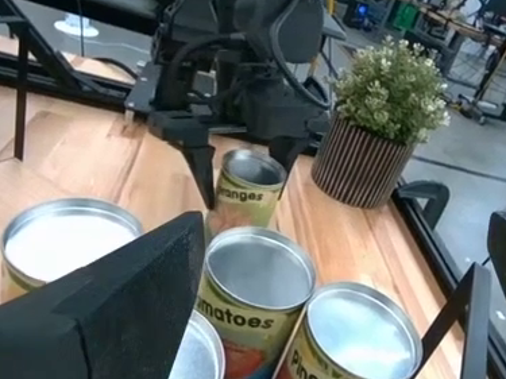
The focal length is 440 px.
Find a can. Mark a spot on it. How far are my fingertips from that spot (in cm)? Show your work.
Where the fingertips would meet: pixel (355, 227), depth ≈ 10.9 cm
Can: pixel (352, 354), depth ≈ 22.2 cm
Ahead = object depth - fingertip depth = 22.2 - 10.9 = 11.3 cm
Right of the fingertips ≈ 1.0 cm
Down from the fingertips ≈ 8.4 cm
Distance = √(ahead² + right² + down²) = √(11.3² + 1.0² + 8.4²) = 14.1 cm
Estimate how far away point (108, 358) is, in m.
0.06
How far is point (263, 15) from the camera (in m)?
0.33
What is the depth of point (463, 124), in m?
4.04
